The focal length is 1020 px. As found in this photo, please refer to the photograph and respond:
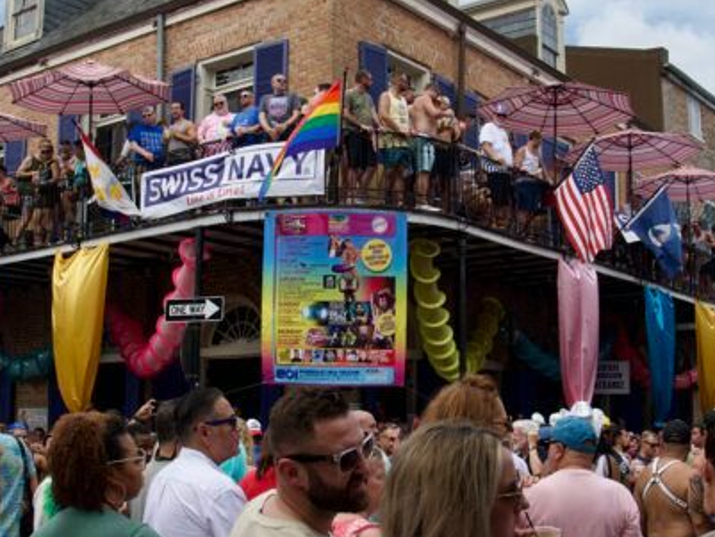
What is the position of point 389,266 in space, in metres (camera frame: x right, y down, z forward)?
(0.37, -0.02, 11.68)

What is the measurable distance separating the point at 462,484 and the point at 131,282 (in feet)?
46.3

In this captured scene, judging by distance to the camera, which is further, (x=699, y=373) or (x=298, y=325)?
(x=699, y=373)

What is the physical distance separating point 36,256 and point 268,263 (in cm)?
426

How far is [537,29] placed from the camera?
2029 centimetres

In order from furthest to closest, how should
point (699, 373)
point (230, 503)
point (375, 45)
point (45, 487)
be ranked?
point (699, 373)
point (375, 45)
point (45, 487)
point (230, 503)

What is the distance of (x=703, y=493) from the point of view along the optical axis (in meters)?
5.40

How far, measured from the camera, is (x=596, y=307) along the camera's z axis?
13.8 metres

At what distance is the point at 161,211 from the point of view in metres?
12.2

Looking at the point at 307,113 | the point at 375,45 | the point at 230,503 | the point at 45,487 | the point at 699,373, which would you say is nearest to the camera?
the point at 230,503

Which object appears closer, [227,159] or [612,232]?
[227,159]

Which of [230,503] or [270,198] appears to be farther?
[270,198]

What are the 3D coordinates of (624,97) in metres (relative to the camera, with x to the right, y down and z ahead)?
(3.78, -2.42, 14.50)

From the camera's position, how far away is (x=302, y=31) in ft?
46.7

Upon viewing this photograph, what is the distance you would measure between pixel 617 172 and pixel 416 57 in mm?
7454

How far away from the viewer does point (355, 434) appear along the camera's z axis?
2.75 meters

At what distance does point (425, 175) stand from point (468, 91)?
474 cm

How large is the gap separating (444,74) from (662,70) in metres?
9.91

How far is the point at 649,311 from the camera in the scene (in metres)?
15.4

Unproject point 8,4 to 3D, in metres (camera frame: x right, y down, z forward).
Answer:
(-6.88, -5.19, 19.90)

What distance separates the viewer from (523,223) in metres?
13.8

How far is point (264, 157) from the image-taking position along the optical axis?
453 inches

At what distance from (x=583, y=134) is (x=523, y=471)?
14.5 metres
